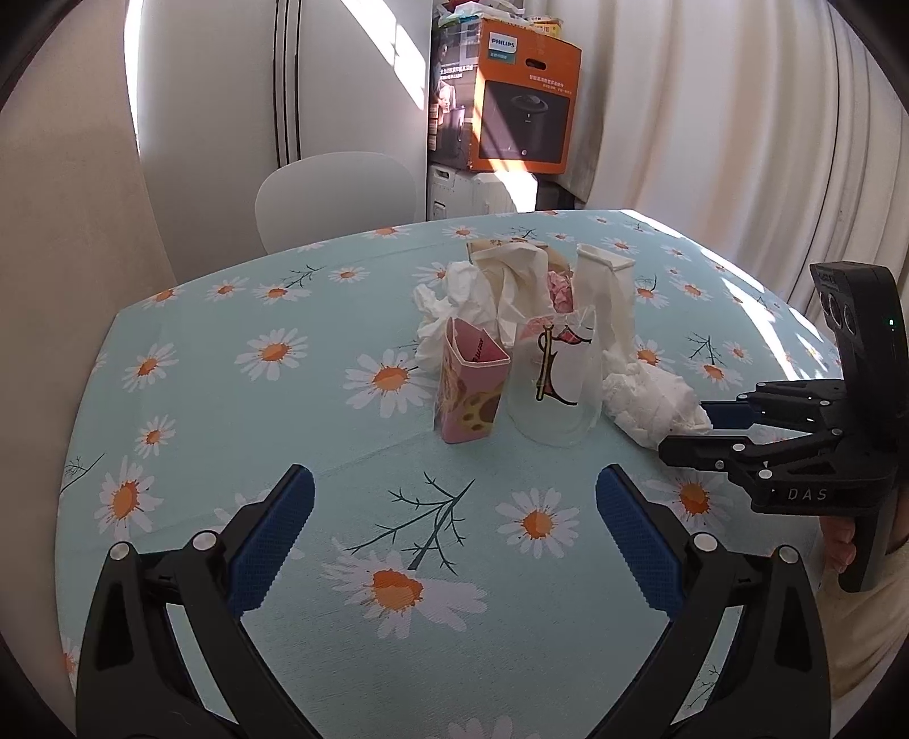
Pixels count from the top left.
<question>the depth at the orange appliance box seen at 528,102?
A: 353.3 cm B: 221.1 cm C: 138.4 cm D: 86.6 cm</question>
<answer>D: 86.6 cm</answer>
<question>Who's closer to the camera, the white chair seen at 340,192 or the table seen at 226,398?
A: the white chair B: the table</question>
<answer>B: the table</answer>
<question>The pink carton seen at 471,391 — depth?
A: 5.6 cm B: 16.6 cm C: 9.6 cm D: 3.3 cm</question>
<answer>B: 16.6 cm</answer>
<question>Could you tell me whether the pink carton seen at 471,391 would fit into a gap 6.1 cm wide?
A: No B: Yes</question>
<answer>B: Yes</answer>
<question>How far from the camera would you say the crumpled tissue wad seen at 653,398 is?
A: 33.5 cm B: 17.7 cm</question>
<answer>B: 17.7 cm</answer>
